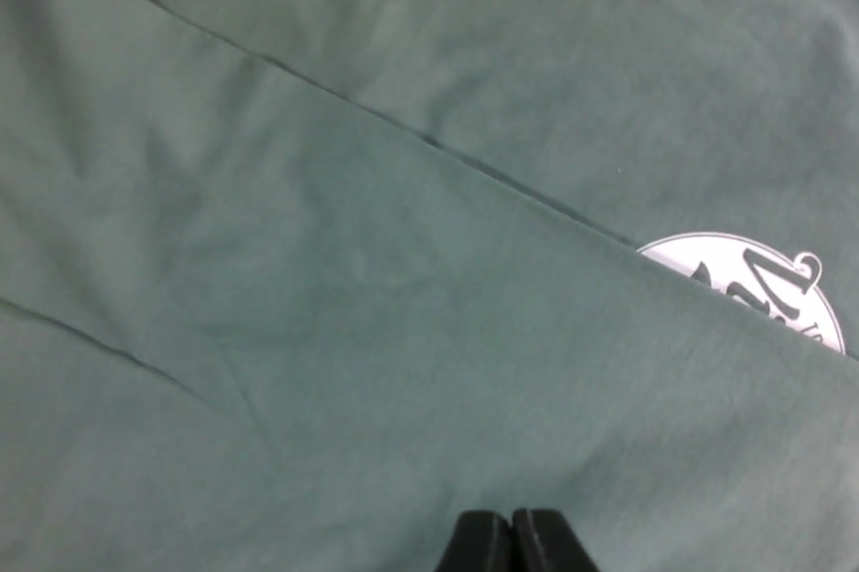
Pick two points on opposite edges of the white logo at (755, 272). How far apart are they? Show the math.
Real size ≈ 1.8 cm
Endpoints: (741, 301), (769, 246)
Size in pixels = √((769 - 741)² + (301 - 246)²) = 62 px
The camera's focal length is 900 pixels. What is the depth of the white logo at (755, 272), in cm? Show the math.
Distance = focal length × real size / size in pixels = 900 × 1.8 / 62 = 26.1 cm
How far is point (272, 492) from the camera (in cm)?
26.6
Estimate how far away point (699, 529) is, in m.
0.27
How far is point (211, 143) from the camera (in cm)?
27.2
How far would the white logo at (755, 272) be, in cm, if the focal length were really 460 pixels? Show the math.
Distance = focal length × real size / size in pixels = 460 × 1.8 / 62 = 13.4 cm
